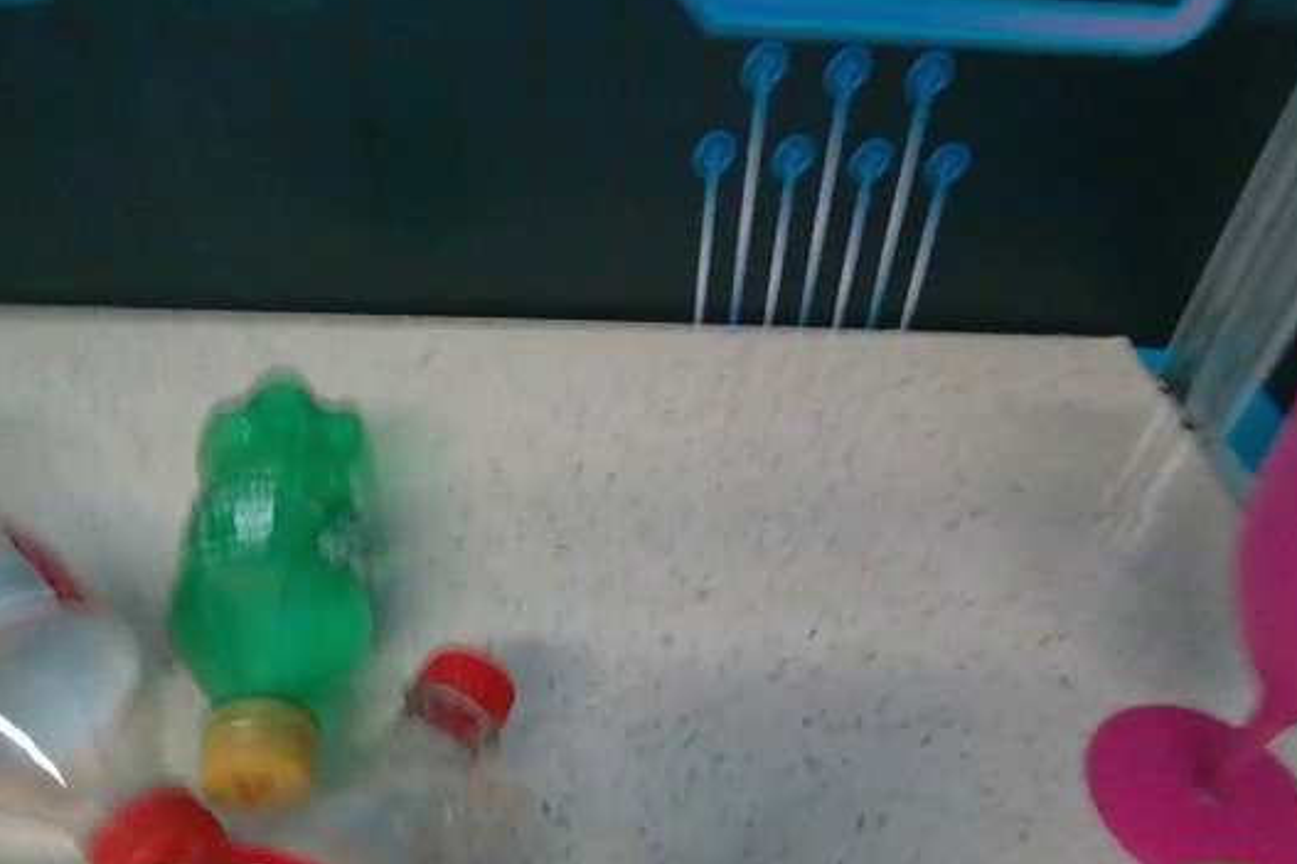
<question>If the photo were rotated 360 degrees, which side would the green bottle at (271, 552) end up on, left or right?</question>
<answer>left</answer>
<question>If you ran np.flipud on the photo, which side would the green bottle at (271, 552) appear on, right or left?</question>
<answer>left</answer>
